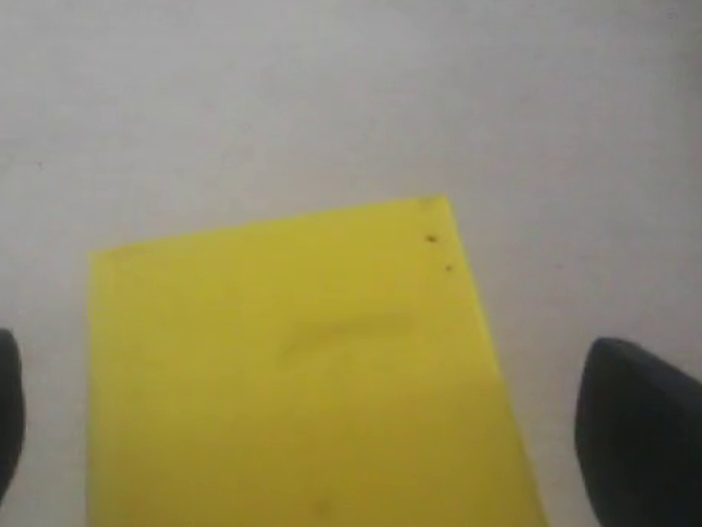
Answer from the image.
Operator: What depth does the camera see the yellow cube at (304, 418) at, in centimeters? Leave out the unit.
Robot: 11.1
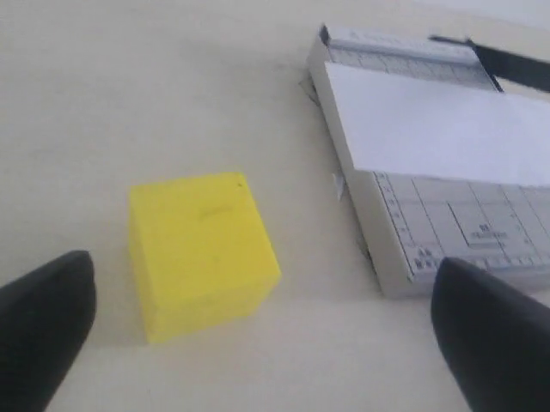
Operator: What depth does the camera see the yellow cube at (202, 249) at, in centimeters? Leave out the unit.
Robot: 20.0
